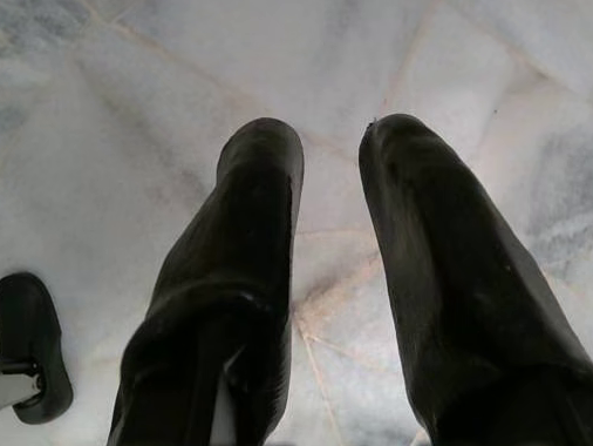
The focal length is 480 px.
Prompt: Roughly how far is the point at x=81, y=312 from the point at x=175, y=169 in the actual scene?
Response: around 22.2 cm

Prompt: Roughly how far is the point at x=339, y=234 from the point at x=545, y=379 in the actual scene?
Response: around 56.1 cm

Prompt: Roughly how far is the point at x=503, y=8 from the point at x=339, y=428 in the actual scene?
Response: around 62.0 cm

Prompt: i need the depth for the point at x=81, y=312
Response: around 63.5 cm

